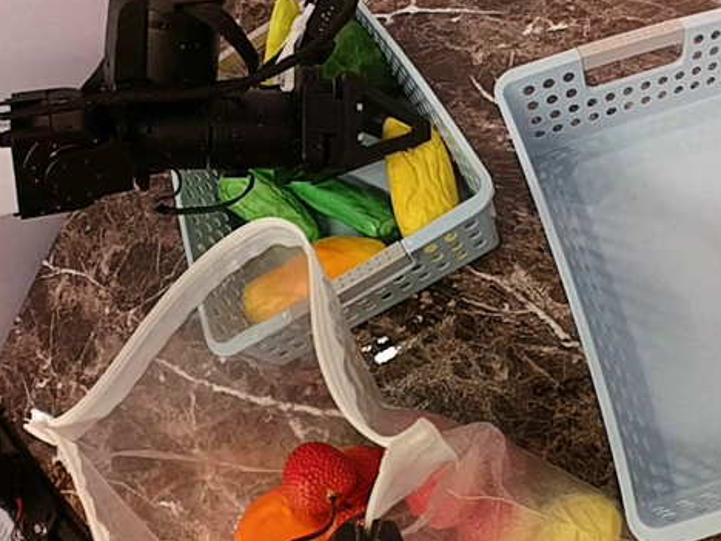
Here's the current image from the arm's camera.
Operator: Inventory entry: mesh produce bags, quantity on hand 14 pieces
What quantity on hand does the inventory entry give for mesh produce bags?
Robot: 14 pieces
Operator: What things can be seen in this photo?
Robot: A black robot arm, two light-blue baskets, a see-through mesh bag, and colourful items that look like fruit and vegetables.
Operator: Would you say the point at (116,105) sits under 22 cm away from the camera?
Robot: no
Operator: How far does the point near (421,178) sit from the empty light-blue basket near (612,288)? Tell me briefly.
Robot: Around 15.1 cm, point to point.
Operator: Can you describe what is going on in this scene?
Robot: A black robot arm reaches over a light-blue basket of yellow, green and orange produce-like items, with its gripper at a yellow one. A mesh bag with a white rim holds red, orange and yellow items in front, and another light-blue basket stands to the right. Everything is on a dark brown surface with pale marble-like veins.
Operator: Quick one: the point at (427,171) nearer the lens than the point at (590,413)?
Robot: no
